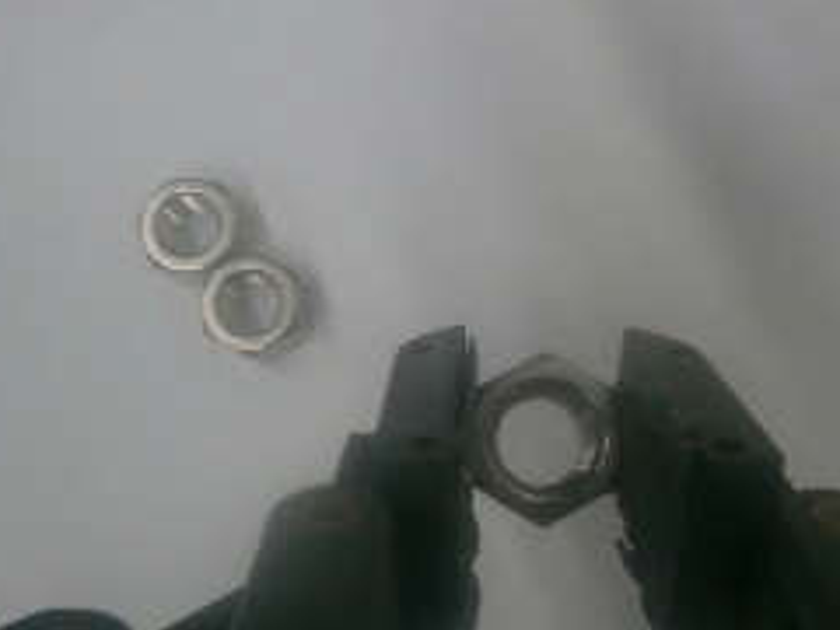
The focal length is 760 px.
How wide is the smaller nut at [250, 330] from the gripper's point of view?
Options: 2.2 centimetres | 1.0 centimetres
2.2 centimetres
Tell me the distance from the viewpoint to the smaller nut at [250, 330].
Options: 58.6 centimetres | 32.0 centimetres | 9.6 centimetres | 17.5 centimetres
17.5 centimetres
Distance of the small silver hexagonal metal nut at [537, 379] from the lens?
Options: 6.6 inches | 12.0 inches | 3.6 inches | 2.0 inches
3.6 inches
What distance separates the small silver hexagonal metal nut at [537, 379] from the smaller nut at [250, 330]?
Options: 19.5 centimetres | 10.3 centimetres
10.3 centimetres
